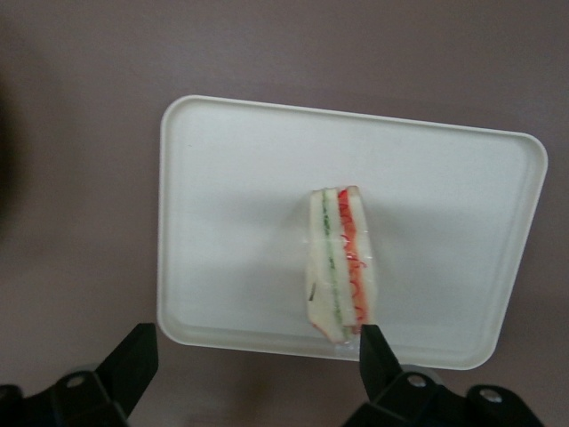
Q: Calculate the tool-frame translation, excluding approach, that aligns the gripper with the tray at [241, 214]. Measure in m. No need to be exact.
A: It's 0.03m left and 0.02m up in the gripper's frame.
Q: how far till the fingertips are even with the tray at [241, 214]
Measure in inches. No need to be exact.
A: The tray at [241, 214]: 8in.
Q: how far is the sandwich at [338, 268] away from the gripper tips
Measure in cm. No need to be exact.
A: approx 15cm
